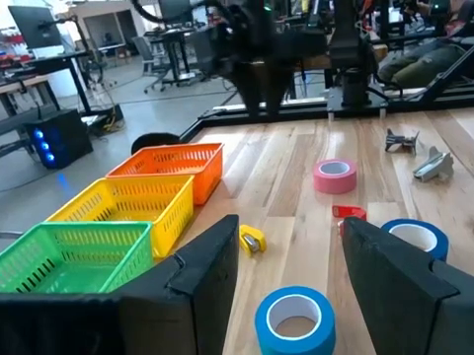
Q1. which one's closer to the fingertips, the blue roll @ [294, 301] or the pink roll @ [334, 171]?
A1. blue roll

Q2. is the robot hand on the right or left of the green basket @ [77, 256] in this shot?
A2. right

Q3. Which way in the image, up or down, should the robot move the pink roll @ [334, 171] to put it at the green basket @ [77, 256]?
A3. down

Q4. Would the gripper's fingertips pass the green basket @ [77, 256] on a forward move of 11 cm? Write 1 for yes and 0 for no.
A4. 0

